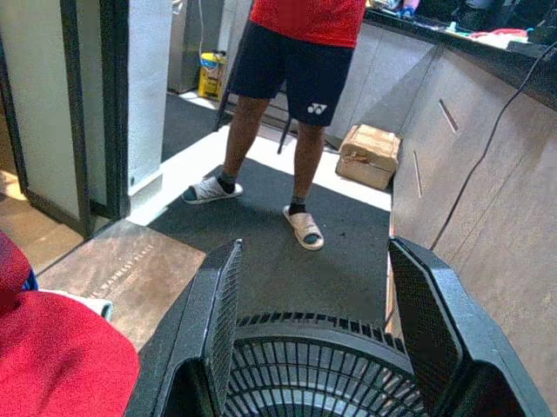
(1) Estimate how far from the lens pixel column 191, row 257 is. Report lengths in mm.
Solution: 1103 millimetres
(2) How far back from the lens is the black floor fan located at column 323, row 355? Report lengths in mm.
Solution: 290 millimetres
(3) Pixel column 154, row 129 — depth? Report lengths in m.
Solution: 1.156 metres
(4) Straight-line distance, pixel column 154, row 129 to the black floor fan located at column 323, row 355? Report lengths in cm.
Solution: 104.5 centimetres
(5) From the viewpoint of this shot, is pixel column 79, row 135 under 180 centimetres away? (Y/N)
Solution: Y
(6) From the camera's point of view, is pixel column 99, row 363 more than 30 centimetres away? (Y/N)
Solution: N
